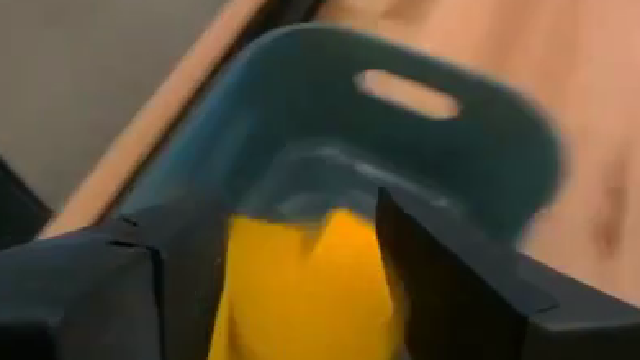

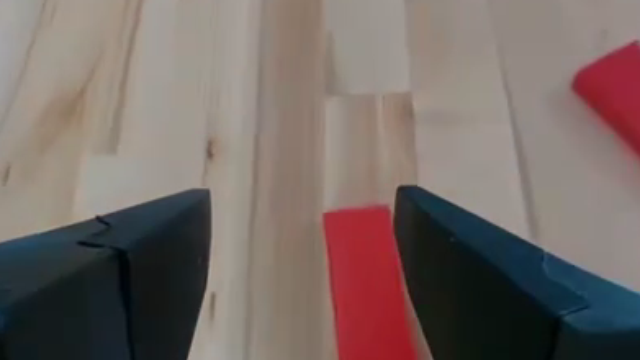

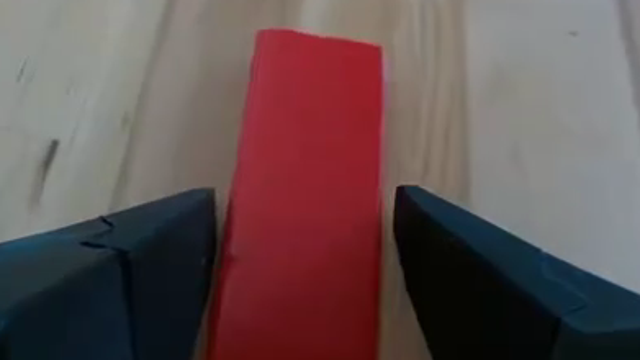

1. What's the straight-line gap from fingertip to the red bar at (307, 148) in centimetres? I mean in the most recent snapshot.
Approximately 1.4cm
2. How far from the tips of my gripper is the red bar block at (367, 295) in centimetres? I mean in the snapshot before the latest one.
Approximately 12.6cm
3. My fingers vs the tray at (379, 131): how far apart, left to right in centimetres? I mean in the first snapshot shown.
Right: 3.7cm
